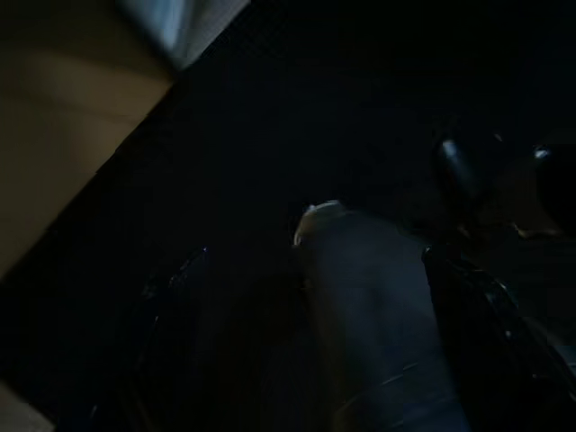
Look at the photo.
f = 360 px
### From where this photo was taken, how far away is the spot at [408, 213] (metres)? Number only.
0.602

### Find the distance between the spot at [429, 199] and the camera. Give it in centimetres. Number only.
60.0

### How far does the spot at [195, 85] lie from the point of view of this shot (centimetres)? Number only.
56.3

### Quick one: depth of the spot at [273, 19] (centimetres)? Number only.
55.6

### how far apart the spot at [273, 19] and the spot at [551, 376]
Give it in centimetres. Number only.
59.8

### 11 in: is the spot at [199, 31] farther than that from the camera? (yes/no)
yes

